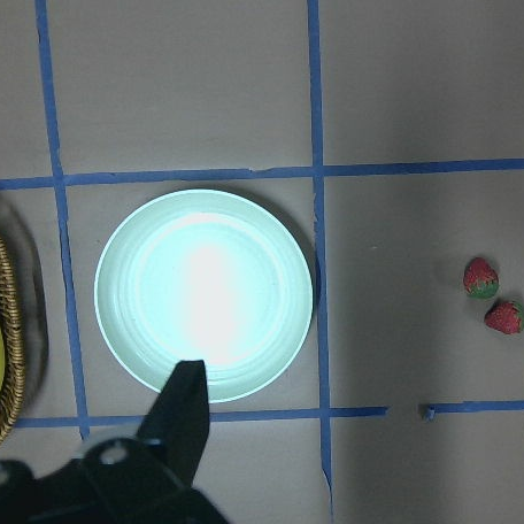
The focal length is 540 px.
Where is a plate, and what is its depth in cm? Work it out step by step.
Pixel: (202, 277)
Edge pixels: (97, 271), (311, 316)
Apparent span = sqrt((311 - 97)**2 + (316 - 271)**2) = 219 px
Actual span ~ 19.7 cm
Depth = focal length * actual span / apparent span = 540 * 19.7 / 219 = 48.6 cm
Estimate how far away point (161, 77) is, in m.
0.48
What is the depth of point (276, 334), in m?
0.50
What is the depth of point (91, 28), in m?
0.47
